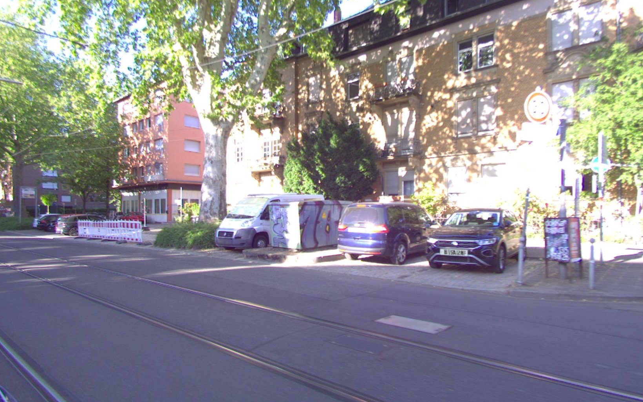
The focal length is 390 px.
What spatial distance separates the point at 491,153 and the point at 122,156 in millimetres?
43957

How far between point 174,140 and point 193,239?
3210 centimetres

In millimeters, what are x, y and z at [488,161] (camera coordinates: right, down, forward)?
(8918, -2065, 21045)

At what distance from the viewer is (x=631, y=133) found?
14341 mm

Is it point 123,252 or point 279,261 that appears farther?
point 123,252

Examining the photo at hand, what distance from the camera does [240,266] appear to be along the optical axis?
11.4 metres

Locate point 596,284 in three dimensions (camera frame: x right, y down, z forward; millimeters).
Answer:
(5238, 1546, 7521)

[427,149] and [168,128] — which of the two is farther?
[168,128]

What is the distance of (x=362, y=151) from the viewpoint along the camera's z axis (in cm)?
2282

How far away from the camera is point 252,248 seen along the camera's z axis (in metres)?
14.4

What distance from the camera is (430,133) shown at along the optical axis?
23315 mm

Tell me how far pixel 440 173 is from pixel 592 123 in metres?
8.20

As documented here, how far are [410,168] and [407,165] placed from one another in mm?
292

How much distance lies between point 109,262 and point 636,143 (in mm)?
18589

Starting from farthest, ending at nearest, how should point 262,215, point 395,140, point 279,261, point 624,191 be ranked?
point 395,140 > point 624,191 > point 262,215 > point 279,261

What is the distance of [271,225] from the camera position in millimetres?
14926

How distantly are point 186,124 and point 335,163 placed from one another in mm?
29554

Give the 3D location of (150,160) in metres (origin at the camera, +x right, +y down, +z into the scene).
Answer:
(-20.39, -4.75, 46.19)

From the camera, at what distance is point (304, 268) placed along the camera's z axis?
10.9 meters

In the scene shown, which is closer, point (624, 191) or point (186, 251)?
point (186, 251)

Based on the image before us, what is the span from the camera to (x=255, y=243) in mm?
14349

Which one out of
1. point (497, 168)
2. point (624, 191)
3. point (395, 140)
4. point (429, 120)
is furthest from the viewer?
point (395, 140)

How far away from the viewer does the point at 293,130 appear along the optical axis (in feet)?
99.6
